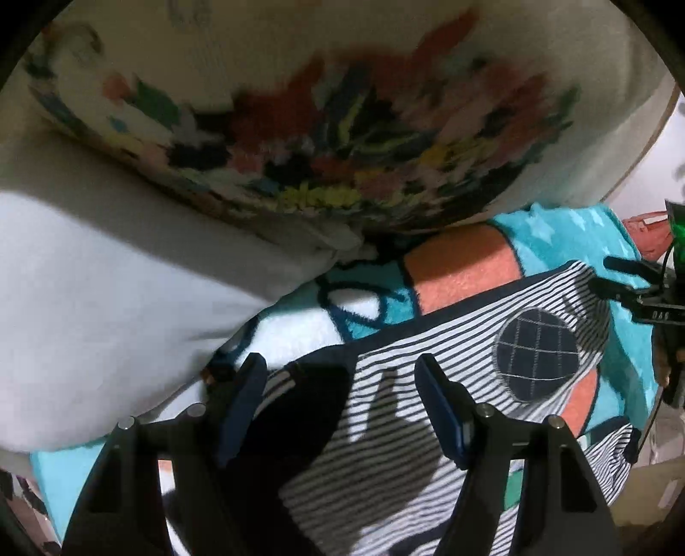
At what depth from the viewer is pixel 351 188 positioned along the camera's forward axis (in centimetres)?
9.3

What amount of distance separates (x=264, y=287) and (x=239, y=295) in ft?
0.06

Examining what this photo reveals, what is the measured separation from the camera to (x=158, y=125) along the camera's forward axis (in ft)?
0.16

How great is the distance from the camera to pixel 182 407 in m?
0.14

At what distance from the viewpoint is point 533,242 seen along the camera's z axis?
0.809ft

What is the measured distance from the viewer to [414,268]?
21.0 centimetres

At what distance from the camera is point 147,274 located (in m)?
0.08

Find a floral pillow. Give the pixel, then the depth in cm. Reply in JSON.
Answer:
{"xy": [343, 150], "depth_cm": 7.2}

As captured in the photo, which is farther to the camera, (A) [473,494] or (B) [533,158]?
(B) [533,158]

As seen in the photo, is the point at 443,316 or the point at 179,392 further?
the point at 443,316

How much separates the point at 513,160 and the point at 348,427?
0.554ft

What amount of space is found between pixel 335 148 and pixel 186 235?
74 millimetres

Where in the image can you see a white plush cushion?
(107, 300)

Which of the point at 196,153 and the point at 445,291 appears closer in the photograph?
the point at 196,153

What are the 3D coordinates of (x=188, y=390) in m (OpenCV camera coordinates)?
(-0.099, 0.068, 0.140)

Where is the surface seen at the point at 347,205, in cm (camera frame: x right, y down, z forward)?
(0.3, -3.3, 10.6)

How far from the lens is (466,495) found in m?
0.04

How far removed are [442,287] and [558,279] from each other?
0.15 meters

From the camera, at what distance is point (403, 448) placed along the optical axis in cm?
14.1
